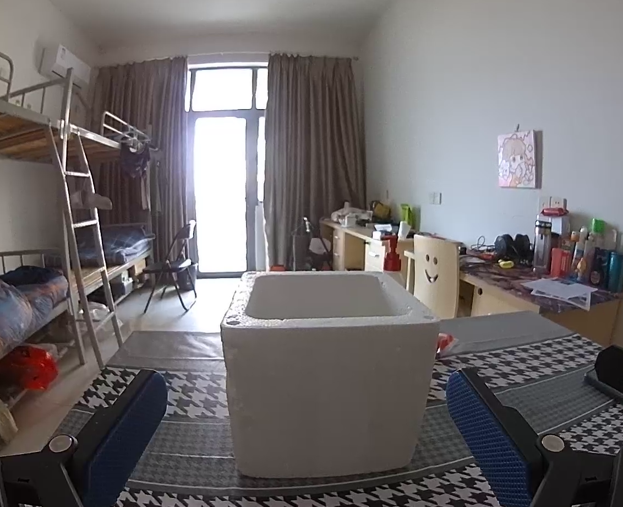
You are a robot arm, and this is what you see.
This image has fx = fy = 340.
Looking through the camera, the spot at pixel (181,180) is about 361 centimeters away.
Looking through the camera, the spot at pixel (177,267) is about 297 centimeters away.
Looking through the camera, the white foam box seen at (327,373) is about 25 centimeters away.
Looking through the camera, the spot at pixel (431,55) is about 223 centimeters away.
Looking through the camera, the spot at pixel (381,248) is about 203 centimeters away.
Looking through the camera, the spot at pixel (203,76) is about 368 centimeters away.
